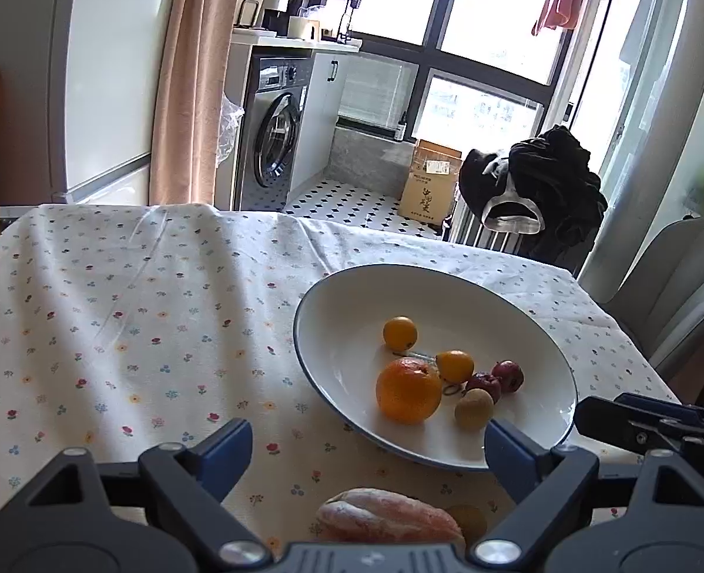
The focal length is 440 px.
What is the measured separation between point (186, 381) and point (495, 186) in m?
1.097

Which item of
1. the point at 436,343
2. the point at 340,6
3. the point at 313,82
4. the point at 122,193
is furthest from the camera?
the point at 340,6

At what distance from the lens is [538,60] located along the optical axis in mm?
2244

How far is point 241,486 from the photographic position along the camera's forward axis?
21.0cm

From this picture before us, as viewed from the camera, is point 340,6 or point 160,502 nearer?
point 160,502

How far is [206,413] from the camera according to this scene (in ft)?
0.810

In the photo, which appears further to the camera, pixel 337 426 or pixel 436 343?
pixel 436 343

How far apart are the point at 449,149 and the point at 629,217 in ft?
5.084

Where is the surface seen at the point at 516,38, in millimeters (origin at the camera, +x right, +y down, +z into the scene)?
(973, -1533, 2223)

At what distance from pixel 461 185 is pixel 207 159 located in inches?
29.53

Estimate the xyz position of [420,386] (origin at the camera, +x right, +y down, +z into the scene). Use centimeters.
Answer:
(4.1, 6.0, 25.5)

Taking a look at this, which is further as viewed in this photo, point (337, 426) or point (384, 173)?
point (384, 173)

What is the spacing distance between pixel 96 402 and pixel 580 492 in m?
0.244

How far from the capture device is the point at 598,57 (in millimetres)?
1685

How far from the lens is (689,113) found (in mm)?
903

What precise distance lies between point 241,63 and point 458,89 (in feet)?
5.420

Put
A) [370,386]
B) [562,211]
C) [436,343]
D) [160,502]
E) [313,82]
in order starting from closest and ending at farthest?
1. [160,502]
2. [370,386]
3. [436,343]
4. [562,211]
5. [313,82]

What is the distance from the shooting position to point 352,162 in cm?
281.0

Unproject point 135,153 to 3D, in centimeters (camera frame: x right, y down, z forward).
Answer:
(-56.2, -35.4, 100.3)

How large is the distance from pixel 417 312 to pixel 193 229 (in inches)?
9.72

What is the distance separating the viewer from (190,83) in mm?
1020

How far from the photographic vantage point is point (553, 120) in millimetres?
2313

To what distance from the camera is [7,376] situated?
221 mm
